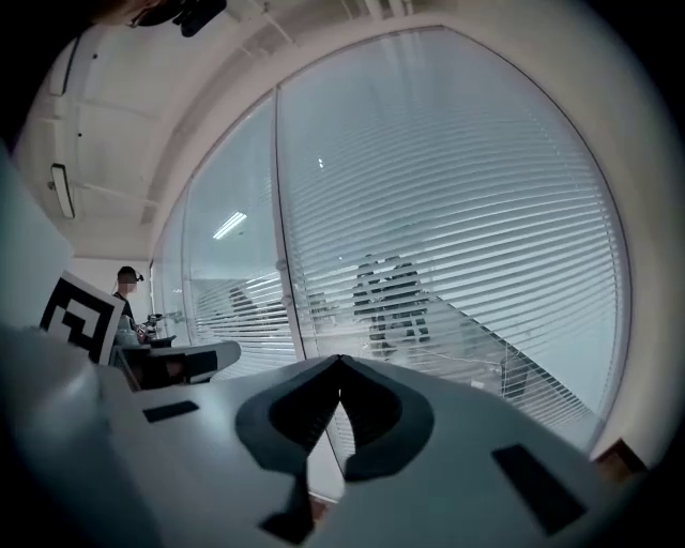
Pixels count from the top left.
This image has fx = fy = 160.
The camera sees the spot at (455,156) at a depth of 0.30 meters.
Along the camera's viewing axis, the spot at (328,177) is 0.44 meters out.
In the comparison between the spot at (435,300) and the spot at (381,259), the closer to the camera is the spot at (435,300).
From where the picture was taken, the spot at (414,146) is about 0.34 meters away.
